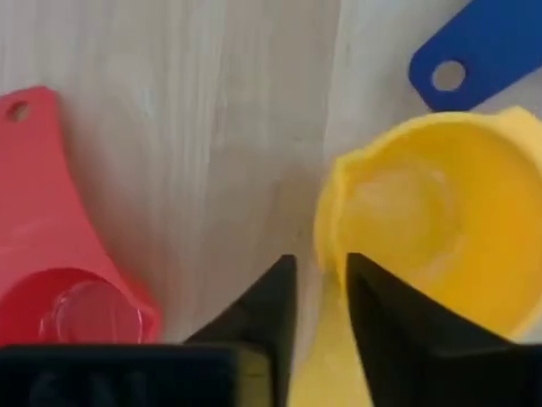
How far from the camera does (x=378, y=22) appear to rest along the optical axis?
152 mm

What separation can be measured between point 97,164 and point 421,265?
0.450 feet

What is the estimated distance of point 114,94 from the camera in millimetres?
150

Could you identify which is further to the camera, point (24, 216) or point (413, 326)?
point (24, 216)

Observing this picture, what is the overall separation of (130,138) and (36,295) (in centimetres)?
6.8

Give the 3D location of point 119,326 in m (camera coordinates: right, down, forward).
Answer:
(-0.059, 0.048, 0.145)

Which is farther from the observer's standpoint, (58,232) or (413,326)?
(58,232)

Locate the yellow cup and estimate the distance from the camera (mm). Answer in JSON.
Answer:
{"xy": [452, 226], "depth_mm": 141}

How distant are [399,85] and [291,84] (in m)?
0.04

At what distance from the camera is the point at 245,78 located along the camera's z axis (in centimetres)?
15.1

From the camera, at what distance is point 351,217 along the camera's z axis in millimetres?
147

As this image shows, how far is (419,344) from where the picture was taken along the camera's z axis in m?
0.06

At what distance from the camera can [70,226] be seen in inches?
5.01

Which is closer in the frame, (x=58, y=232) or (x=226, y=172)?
(x=58, y=232)

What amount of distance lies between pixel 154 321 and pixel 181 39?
109mm

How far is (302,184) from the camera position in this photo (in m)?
0.15

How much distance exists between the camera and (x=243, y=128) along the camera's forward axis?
152 millimetres

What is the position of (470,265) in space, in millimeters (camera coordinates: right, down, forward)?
(74, 23, 134)
